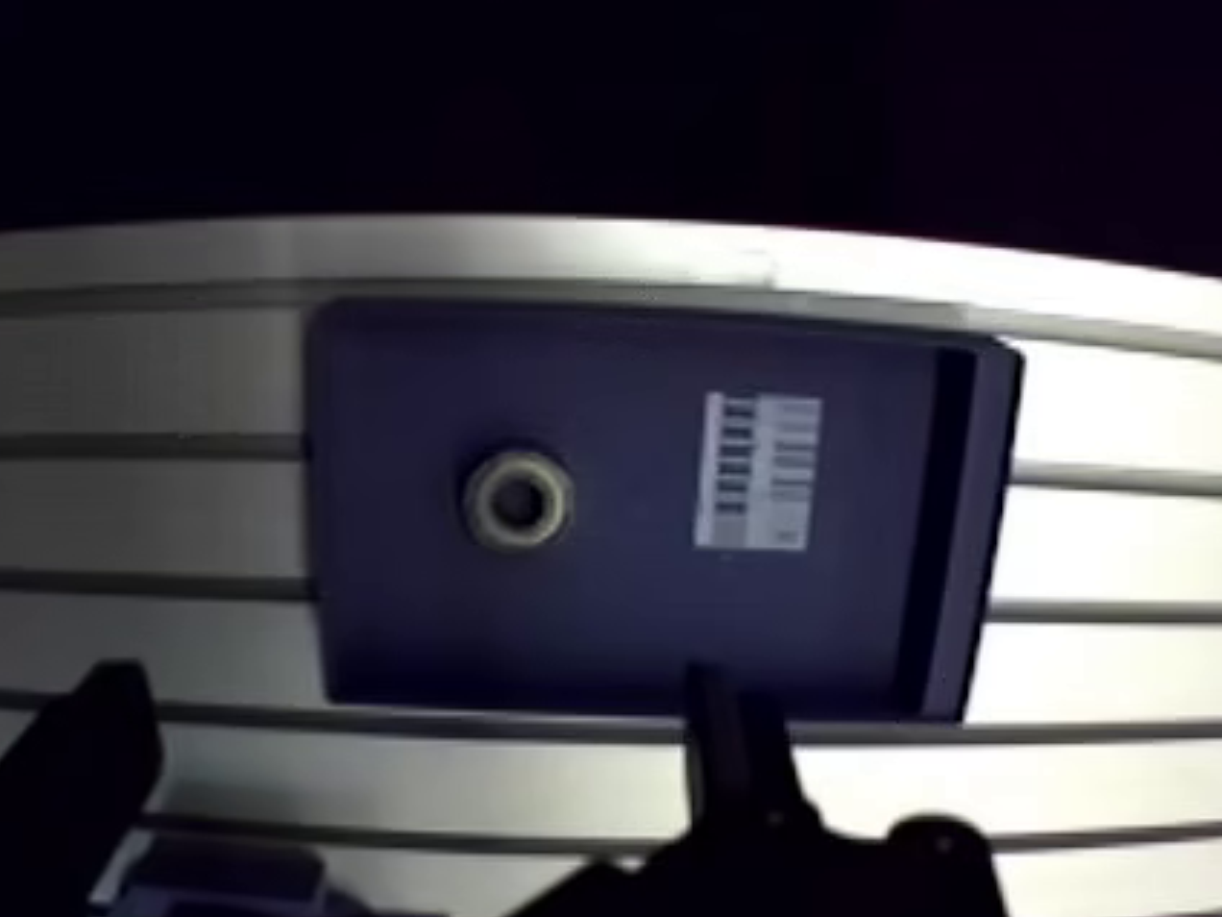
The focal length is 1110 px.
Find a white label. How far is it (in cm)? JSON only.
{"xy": [759, 425], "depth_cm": 33.9}
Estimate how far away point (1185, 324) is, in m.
0.334
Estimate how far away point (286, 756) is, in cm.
38.5
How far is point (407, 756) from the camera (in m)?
0.385
